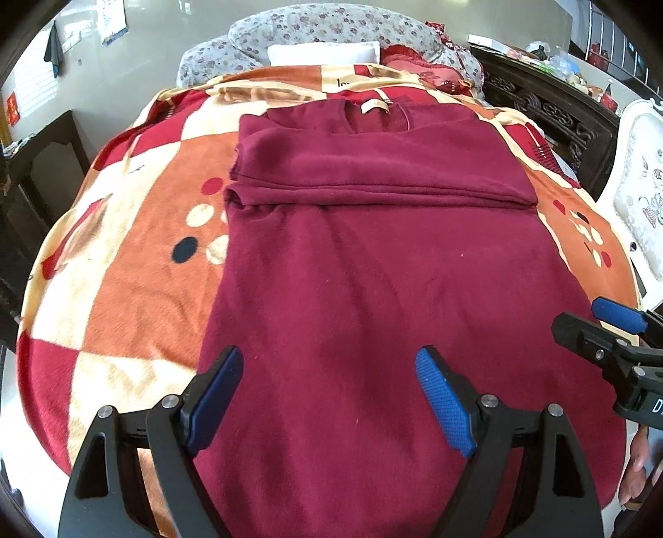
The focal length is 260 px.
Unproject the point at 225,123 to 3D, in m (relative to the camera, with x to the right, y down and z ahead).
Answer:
(-0.160, -0.238, 0.315)

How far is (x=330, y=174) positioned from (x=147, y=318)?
0.700ft

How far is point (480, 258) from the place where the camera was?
0.619ft

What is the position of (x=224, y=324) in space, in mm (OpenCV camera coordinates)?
(-71, 31, 160)

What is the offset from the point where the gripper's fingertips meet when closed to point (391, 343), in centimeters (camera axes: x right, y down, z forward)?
(3.9, 0.7, 2.5)

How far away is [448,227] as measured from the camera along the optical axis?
0.219 metres

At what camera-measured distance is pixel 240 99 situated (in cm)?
37.8

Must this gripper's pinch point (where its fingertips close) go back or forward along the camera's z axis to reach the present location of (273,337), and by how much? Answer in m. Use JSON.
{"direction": "forward", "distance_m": 0.027}

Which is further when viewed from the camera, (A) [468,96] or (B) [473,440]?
(A) [468,96]

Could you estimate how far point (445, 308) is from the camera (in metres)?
0.169

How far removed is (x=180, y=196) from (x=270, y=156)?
121 mm

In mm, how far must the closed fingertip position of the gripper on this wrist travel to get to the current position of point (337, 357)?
22

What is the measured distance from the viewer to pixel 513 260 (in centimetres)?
19.1

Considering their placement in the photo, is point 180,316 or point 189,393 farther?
point 180,316

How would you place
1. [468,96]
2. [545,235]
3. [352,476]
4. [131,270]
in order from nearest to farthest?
[352,476] → [131,270] → [545,235] → [468,96]

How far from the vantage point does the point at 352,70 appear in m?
0.476

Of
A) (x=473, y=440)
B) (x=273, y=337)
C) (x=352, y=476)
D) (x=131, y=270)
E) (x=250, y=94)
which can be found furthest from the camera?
(x=250, y=94)

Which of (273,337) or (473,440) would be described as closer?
(473,440)

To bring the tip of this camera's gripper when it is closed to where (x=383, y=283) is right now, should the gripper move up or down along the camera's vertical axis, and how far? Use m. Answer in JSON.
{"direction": "up", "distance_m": 0.031}

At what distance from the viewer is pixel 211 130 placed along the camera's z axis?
12.32 inches

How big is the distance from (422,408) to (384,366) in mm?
36

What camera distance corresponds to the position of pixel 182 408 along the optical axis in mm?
64

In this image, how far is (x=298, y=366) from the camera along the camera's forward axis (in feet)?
0.477

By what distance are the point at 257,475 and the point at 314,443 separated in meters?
0.039

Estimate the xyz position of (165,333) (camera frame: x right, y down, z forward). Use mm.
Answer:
(-127, 43, 164)

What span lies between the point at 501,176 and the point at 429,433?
0.949ft

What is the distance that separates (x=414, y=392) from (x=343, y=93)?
582 mm
